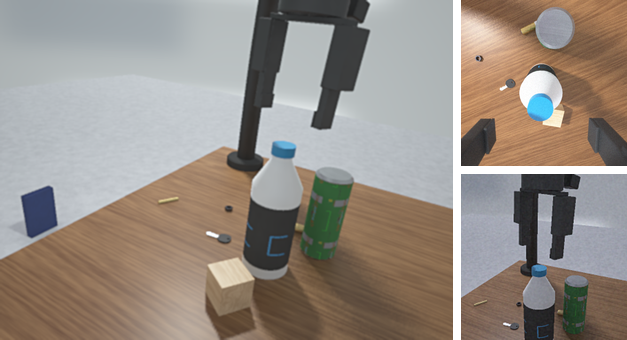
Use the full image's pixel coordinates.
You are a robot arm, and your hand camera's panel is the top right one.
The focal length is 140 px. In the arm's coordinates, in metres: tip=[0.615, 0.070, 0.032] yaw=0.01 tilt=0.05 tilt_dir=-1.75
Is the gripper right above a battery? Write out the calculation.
Battery: pixel (528, 28)
Where the gripper would land: (542, 110)
Error right in the image ≈ -0.029 m
Error up in the image ≈ 0.111 m
Image right, in the arm's axes = (cos(yaw), sin(yaw)) = (cos(0.01), sin(0.01)) = (1.000, 0.010)
Image up, in the arm's axes = (-sin(yaw), cos(yaw)) = (-0.010, 1.000)
Move = error right × image right + error up × image up = -0.029 × (1.000, 0.010) + 0.111 × (-0.010, 1.000) = (-0.030, 0.111) m
Target = tip + move = (0.615, 0.070) + (-0.030, 0.111) = (0.585, 0.181) m
Length of the move = √((-0.030)² + 0.111²) = 0.115 m
Lined up (within 0.02 m)? 0.115 ≥ 0.02, so no
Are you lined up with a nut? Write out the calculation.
Nut: pixel (476, 58)
Where the gripper would land: (542, 110)
Error right in the image ≈ -0.153 m
Error up in the image ≈ 0.047 m
Image right, in the arm's axes = (cos(yaw), sin(yaw)) = (cos(0.01), sin(0.01)) = (1.000, 0.010)
Image up, in the arm's axes = (-sin(yaw), cos(yaw)) = (-0.010, 1.000)
Move = error right × image right + error up × image up = -0.153 × (1.000, 0.010) + 0.047 × (-0.010, 1.000) = (-0.153, 0.045) m
Target = tip + move = (0.615, 0.070) + (-0.153, 0.045) = (0.462, 0.115) m
Length of the move = √((-0.153)² + 0.045²) = 0.159 m
Lined up (within 0.02 m)? 0.159 ≥ 0.02, so no
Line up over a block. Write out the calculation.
Block: pixel (555, 117)
Where the gripper would land: (542, 110)
Error right in the image ≈ 0.029 m
Error up in the image ≈ -0.083 m
Image right, in the arm's axes = (cos(yaw), sin(yaw)) = (cos(0.01), sin(0.01)) = (1.000, 0.010)
Image up, in the arm's axes = (-sin(yaw), cos(yaw)) = (-0.010, 1.000)
Move = error right × image right + error up × image up = 0.029 × (1.000, 0.010) + (-0.083) × (-0.010, 1.000) = (0.030, -0.083) m
Target = tip + move = (0.615, 0.070) + (0.030, -0.083) = (0.645, -0.013) m
Length of the move = √(0.030² + (-0.083)²) = 0.088 m
Lined up to begin with (within 0.02 m)? 0.088 ≥ 0.02, so no
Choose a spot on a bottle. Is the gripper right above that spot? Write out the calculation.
Bottle: pixel (540, 85)
Where the gripper would land: (542, 110)
Error right in the image ≈ -0.002 m
Error up in the image ≈ 0.021 m
Image right, in the arm's axes = (cos(yaw), sin(yaw)) = (cos(0.01), sin(0.01)) = (1.000, 0.010)
Image up, in the arm's axes = (-sin(yaw), cos(yaw)) = (-0.010, 1.000)
Move = error right × image right + error up × image up = -0.002 × (1.000, 0.010) + 0.021 × (-0.010, 1.000) = (-0.002, 0.021) m
Target = tip + move = (0.615, 0.070) + (-0.002, 0.021) = (0.613, 0.091) m
Length of the move = √((-0.002)² + 0.021²) = 0.021 m
Lined up (within 0.02 m)? 0.021 ≥ 0.02, so no
